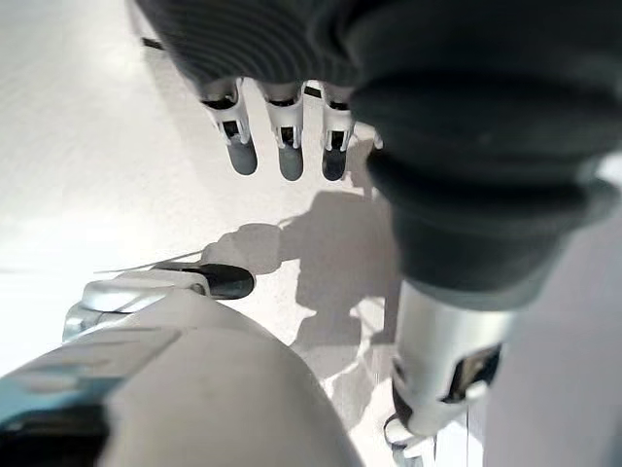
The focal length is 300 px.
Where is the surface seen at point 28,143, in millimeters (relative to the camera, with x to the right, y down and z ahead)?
(-516, -215, 560)

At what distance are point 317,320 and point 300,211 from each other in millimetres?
270

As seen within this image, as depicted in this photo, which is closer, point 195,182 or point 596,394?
point 596,394

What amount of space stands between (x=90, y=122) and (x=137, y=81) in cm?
12.7

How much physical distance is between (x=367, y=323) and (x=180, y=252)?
18.93 inches

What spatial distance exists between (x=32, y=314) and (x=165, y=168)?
1.208 feet

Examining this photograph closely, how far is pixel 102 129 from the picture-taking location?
599mm

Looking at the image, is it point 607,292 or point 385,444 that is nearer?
point 607,292

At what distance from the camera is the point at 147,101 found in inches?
24.70

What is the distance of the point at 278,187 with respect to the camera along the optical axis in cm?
70.9

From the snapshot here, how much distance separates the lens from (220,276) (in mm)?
630

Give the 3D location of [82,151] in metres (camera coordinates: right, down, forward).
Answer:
(-0.435, -0.210, 0.586)

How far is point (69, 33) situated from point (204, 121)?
28.7 cm

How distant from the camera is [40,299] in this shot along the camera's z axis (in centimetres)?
56.0

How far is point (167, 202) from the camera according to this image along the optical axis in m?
0.63

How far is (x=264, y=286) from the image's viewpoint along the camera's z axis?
0.69 m

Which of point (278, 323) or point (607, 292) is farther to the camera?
point (278, 323)

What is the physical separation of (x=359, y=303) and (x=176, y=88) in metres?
0.64

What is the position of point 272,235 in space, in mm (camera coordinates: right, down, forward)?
(-79, -55, 700)

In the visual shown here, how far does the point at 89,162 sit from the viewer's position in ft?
1.93

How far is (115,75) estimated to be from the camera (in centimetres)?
61.0
